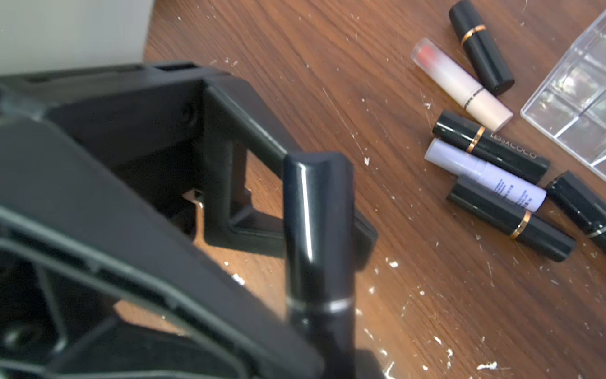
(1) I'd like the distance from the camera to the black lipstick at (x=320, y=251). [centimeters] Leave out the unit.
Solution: 8.5
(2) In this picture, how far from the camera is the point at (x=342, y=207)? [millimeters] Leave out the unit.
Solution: 87
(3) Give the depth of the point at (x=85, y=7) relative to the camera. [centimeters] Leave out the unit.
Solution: 8.2
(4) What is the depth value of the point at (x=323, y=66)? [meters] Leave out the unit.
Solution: 0.302
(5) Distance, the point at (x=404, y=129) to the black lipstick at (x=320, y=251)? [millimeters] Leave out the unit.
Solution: 209
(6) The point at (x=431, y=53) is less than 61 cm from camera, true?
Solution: Yes.
